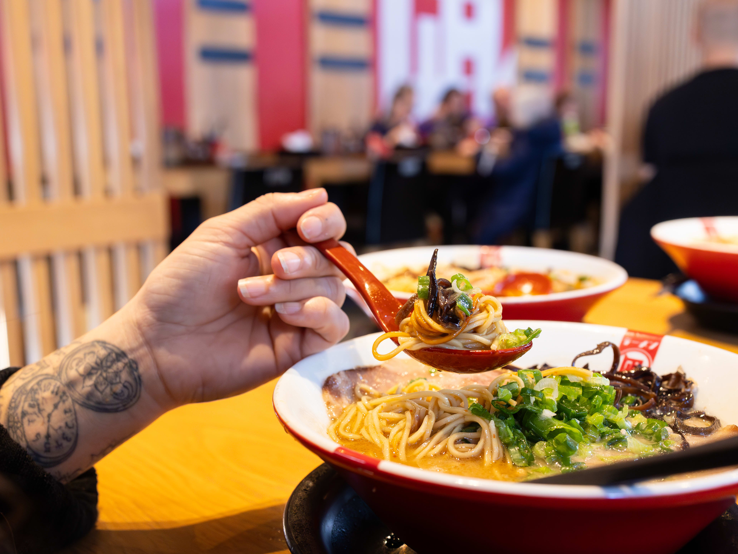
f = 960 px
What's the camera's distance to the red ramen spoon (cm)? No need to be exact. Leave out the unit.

54

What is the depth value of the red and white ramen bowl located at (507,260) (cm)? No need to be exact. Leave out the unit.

83

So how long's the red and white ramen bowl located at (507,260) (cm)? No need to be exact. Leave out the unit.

22

